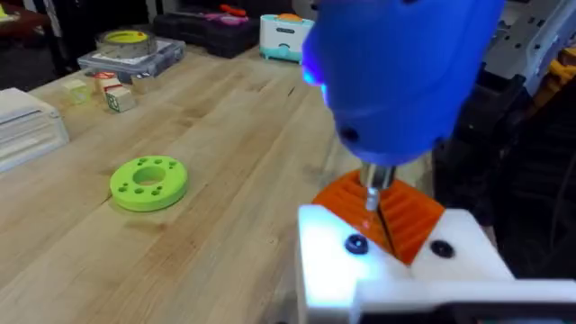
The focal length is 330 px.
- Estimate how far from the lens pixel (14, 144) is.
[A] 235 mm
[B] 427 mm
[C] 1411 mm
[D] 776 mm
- [B]
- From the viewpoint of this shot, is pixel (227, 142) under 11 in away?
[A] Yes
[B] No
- [B]
